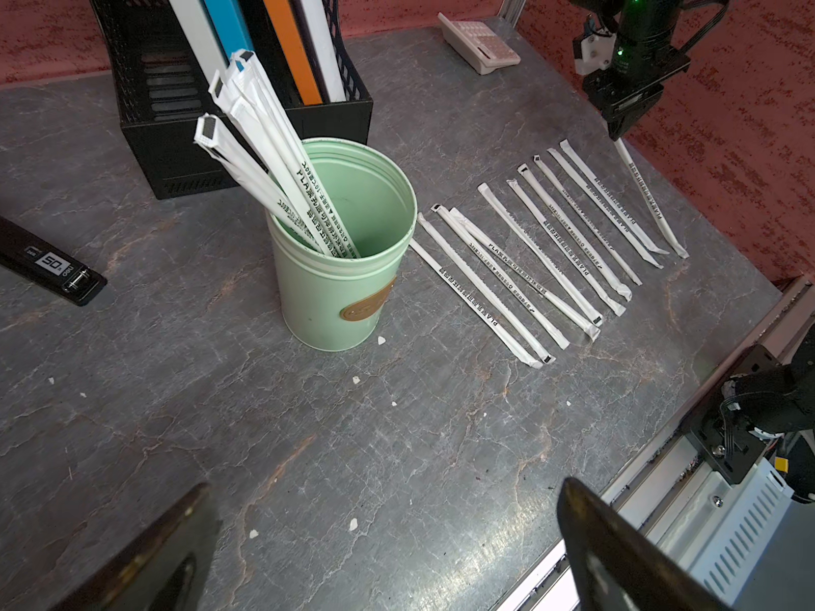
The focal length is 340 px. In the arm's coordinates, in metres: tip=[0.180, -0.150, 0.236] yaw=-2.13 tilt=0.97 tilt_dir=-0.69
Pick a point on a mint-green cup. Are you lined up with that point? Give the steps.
Mint-green cup: pixel (334, 291)
Where the gripper would land if lowered straight down: (335, 498)
Error right in the picture ≈ -0.017 m
Error up in the picture ≈ 0.121 m
Picture right, in the arm's axes = (cos(yaw), sin(yaw)) = (cos(-2.13), sin(-2.13)) = (-0.531, -0.848)
Picture up, in the arm's axes = (-sin(yaw), cos(yaw)) = (0.848, -0.531)
Move = error right × picture right + error up × picture up = -0.017 × (-0.531, -0.848) + 0.121 × (0.848, -0.531) = (0.112, -0.050) m
New position = tip + move = (0.180, -0.150) + (0.112, -0.050) = (0.292, -0.200) m
Distance to move = √(0.112² + (-0.050)²) = 0.123 m
Lined up (within 0.02 m)? 0.123 ≥ 0.02, so no
